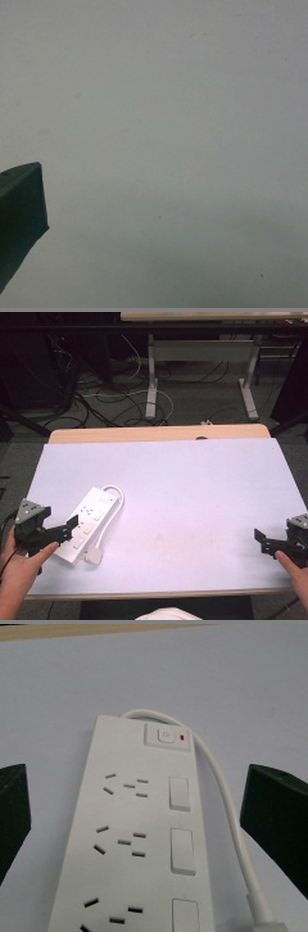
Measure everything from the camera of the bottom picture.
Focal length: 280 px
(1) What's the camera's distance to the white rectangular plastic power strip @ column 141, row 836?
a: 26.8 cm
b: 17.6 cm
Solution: b: 17.6 cm
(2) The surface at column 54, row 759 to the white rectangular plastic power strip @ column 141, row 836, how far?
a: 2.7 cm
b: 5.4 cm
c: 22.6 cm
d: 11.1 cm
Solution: d: 11.1 cm
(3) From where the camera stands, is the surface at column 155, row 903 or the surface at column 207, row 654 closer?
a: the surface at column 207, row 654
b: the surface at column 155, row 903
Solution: b: the surface at column 155, row 903
